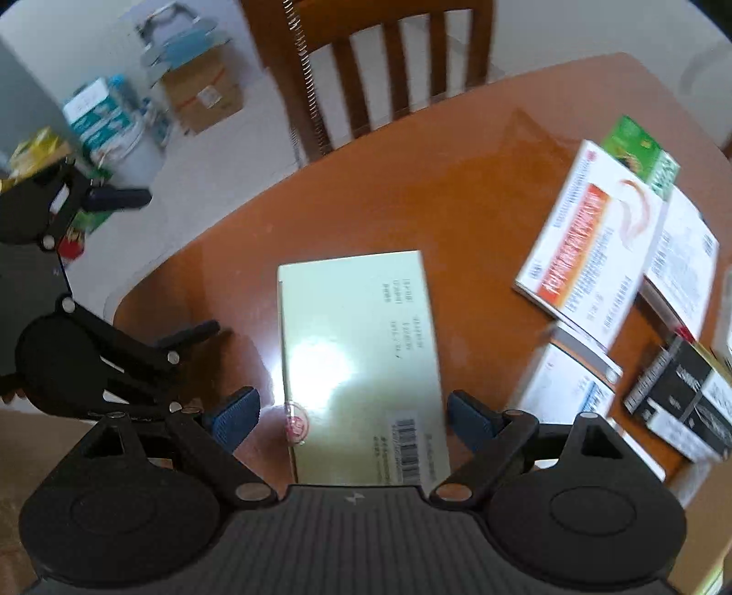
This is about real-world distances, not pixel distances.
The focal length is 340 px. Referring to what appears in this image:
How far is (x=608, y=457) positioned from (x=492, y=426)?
37mm

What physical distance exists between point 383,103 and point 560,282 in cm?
124.2

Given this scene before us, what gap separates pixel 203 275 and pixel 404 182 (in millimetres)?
165

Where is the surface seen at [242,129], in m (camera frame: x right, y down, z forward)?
(-0.435, -0.735, 1.143)

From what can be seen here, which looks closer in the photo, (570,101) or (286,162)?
(570,101)

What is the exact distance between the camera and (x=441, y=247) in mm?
220

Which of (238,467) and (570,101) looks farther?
(570,101)

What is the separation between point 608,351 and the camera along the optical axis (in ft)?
0.603

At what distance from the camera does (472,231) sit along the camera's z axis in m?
0.221

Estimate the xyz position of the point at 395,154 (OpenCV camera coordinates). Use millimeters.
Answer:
(33, -129, 248)

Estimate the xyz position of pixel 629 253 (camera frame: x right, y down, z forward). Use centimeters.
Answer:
(19.1, -4.5, 17.6)

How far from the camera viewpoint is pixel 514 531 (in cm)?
4.3

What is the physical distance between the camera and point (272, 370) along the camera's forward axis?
21.3 centimetres

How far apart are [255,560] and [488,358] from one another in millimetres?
180

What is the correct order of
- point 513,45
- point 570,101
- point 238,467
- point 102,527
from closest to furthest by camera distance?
point 102,527, point 238,467, point 570,101, point 513,45

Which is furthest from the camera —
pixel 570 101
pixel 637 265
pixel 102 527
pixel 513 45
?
pixel 513 45

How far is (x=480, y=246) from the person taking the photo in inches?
8.53

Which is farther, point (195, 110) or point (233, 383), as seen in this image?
point (195, 110)

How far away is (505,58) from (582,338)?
4.889ft

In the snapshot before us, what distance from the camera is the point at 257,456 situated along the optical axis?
20.0 cm

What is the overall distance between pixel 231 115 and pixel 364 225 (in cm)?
132.7

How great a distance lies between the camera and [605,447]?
0.211ft

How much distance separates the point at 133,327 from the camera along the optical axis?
231 millimetres
